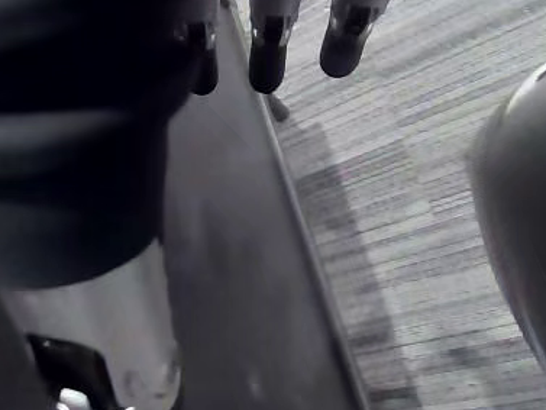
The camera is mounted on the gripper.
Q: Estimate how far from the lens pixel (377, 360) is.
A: In camera coordinates, pixel (377, 360) has a depth of 58.6 centimeters.
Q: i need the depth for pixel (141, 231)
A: Seen from the camera, pixel (141, 231) lies at a depth of 6.8 centimeters.
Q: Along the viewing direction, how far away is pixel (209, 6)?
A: From the lens, pixel (209, 6) is about 12.3 centimeters away.
